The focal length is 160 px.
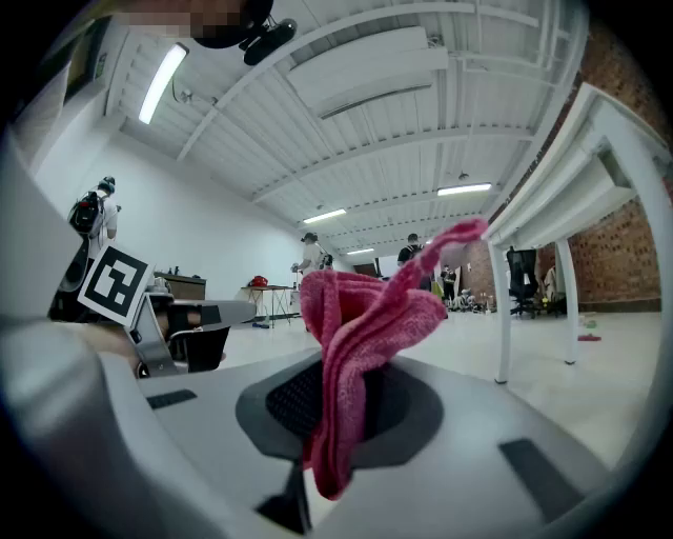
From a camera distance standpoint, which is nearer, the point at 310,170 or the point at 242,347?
the point at 242,347

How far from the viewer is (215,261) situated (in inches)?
98.59

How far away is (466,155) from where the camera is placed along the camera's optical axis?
2079mm

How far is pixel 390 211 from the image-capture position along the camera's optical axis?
4226mm

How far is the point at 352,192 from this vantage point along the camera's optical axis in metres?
3.465

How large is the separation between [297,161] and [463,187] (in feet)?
10.591

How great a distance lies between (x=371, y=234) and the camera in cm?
574.0

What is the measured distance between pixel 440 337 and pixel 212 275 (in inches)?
142.13

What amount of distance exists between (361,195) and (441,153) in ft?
6.338

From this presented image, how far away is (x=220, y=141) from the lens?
1.772 meters

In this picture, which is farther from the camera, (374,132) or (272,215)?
(272,215)

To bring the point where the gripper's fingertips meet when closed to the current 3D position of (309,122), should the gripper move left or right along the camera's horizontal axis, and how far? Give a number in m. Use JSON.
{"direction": "left", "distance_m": 0.440}

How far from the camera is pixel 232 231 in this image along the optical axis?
288.0 cm

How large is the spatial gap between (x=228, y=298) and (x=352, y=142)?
3.559 m

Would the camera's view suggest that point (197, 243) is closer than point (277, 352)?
No

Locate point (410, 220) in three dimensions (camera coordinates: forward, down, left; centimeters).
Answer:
(472.6, -158.3, -223.1)

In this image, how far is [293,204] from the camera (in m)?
3.859

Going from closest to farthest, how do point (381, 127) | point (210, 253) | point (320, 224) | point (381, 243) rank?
point (381, 127) → point (210, 253) → point (320, 224) → point (381, 243)

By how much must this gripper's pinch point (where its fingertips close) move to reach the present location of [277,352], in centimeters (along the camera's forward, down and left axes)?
(124.5, 72.3, 59.5)

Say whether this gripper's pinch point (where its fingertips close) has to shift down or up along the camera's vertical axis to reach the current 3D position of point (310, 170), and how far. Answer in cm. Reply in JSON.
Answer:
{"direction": "up", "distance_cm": 190.9}

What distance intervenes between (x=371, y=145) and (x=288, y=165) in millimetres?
1544

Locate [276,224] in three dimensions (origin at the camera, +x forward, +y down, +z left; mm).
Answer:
(4017, -1219, 1737)

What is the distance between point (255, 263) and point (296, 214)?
1874 millimetres

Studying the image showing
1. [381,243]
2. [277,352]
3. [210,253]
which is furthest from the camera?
[381,243]

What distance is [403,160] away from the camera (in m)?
2.485

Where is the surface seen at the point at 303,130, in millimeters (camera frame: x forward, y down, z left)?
(1902, -2103, 560)

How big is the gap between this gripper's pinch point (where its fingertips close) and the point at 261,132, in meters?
2.998
